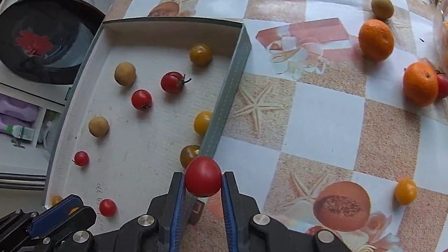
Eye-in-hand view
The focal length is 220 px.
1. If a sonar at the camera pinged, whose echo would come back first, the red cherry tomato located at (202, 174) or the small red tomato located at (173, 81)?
the red cherry tomato
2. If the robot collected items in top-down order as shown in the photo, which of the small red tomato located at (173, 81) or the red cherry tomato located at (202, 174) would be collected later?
the red cherry tomato
